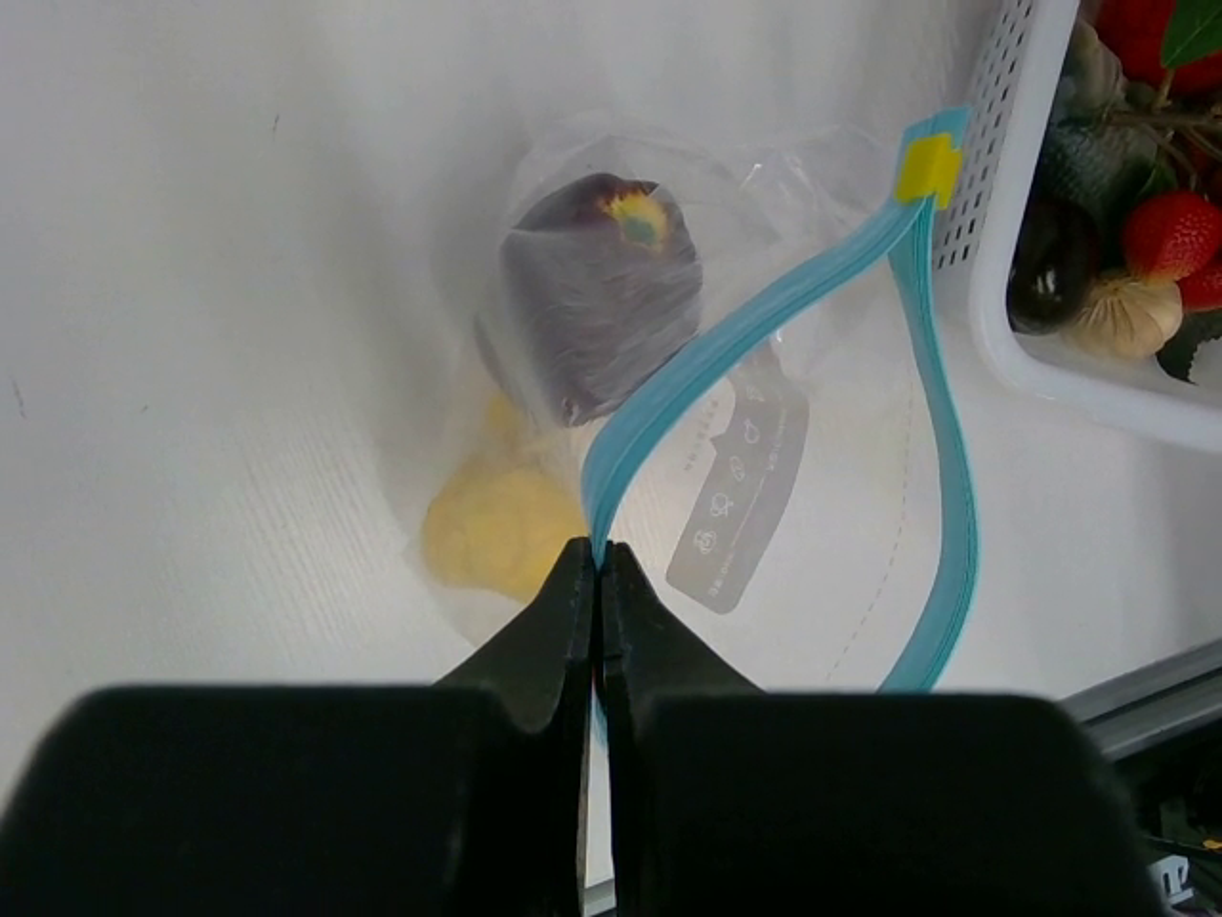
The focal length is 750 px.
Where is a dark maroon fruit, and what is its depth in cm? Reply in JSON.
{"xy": [1054, 266], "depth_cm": 30.9}
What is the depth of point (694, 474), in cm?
36.3
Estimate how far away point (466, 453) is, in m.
0.341
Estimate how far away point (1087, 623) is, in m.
0.420
